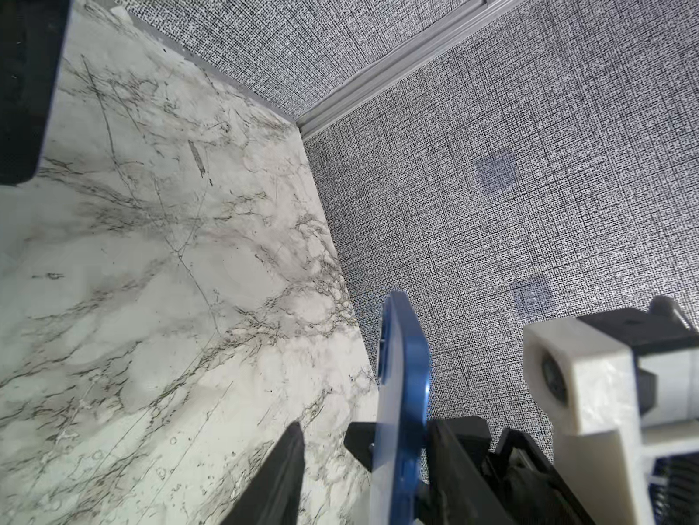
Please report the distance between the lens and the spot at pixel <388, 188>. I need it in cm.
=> About 65.0 centimeters from the camera.
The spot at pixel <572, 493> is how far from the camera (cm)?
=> Its depth is about 12.6 centimeters.
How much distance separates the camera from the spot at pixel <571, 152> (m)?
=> 0.502 meters from the camera.
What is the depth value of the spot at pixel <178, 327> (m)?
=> The camera is 0.293 meters from the spot at pixel <178, 327>.
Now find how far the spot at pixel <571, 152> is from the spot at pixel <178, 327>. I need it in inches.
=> About 25.3 inches apart.
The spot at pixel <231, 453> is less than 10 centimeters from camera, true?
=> no
